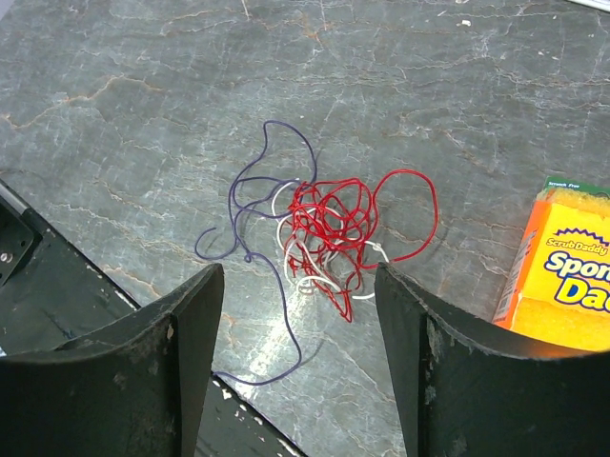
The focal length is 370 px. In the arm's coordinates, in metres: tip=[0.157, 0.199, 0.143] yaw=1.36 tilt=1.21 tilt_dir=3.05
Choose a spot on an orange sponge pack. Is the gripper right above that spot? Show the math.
Orange sponge pack: pixel (562, 276)
Going straight down, the gripper lands at: (356, 307)
Error right in the image ≈ 0.113 m
Error up in the image ≈ 0.003 m
Image right, in the arm's axes = (cos(yaw), sin(yaw)) = (cos(1.36), sin(1.36)) = (0.209, 0.978)
Image up, in the arm's axes = (-sin(yaw), cos(yaw)) = (-0.978, 0.209)
Move = error right × image right + error up × image up = 0.113 × (0.209, 0.978) + 0.003 × (-0.978, 0.209) = (0.021, 0.111) m
New position = tip + move = (0.157, 0.199) + (0.021, 0.111) = (0.178, 0.310) m
Length of the move = √(0.021² + 0.111²) = 0.113 m
Lined up (within 0.02 m)? 0.113 ≥ 0.02, so no
